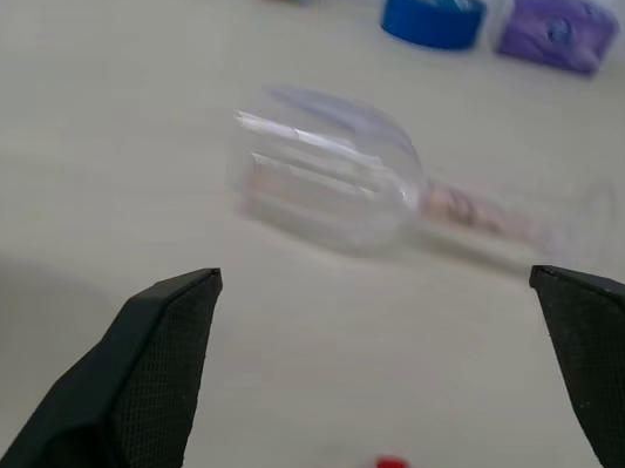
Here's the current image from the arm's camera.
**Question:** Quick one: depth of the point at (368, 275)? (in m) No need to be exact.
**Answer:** It's 0.24m away.

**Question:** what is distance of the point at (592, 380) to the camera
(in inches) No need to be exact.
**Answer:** Somewhere near 3in.

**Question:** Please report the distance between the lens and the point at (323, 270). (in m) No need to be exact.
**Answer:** The depth is 0.24m.

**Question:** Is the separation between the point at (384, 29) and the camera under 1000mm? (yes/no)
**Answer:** yes

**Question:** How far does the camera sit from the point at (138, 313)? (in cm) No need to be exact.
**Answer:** It's 7cm away.

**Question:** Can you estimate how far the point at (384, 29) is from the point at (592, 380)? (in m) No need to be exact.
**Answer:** I'd say 0.55m.

